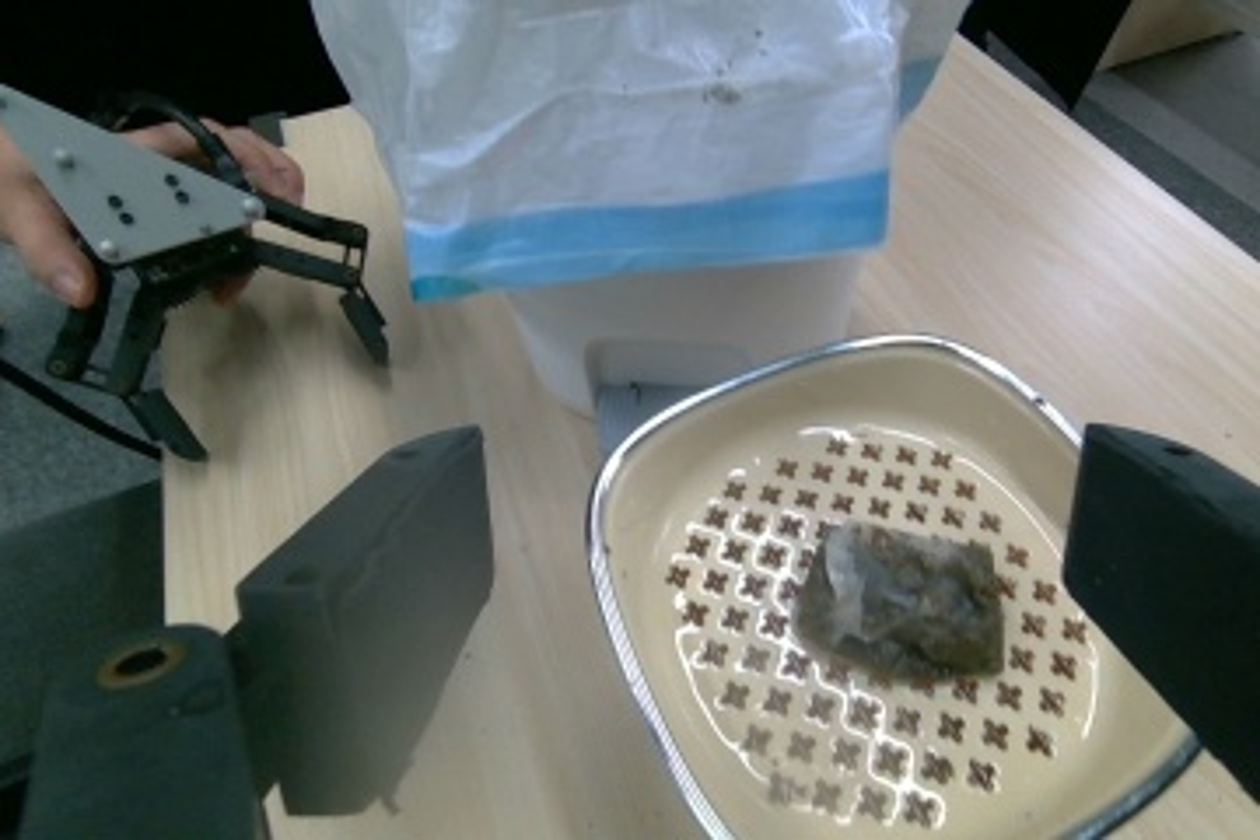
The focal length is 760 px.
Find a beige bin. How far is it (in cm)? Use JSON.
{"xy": [684, 327], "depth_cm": 31.0}
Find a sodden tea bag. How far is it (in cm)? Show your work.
Position in the image: (897, 600)
Edges: (803, 587), (999, 622)
Apparent size = sqrt((999 - 803)^2 + (622 - 587)^2) = 199 px
Actual size: about 5.3 cm
Distance from the camera = focal length * actual size / apparent size = 760 * 5.3 / 199 = 20.2 cm
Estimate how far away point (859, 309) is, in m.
0.43
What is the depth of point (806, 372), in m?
0.24
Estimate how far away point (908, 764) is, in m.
0.19
